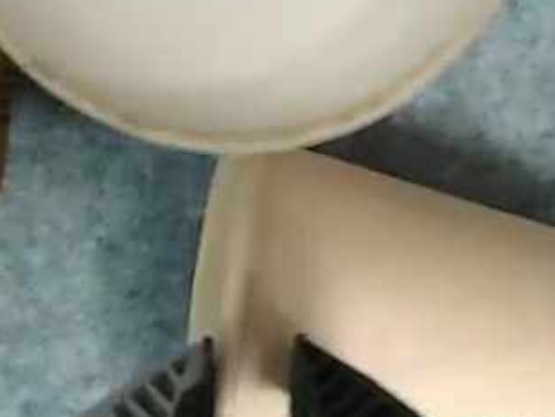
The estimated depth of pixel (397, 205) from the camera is 5.9 in.
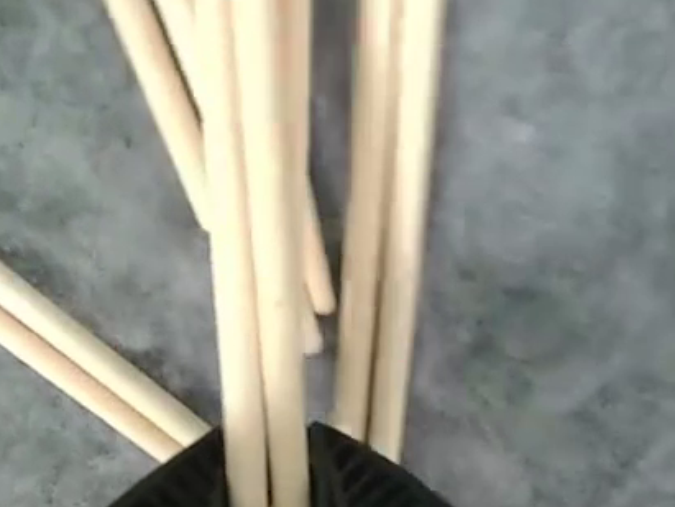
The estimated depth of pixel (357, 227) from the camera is 4.5 in.
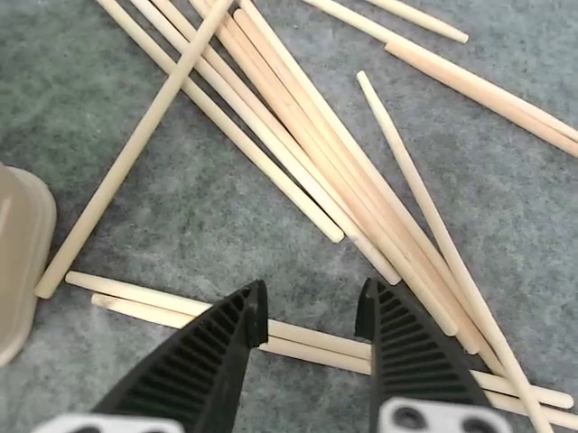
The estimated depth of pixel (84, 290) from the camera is 5.8 in.
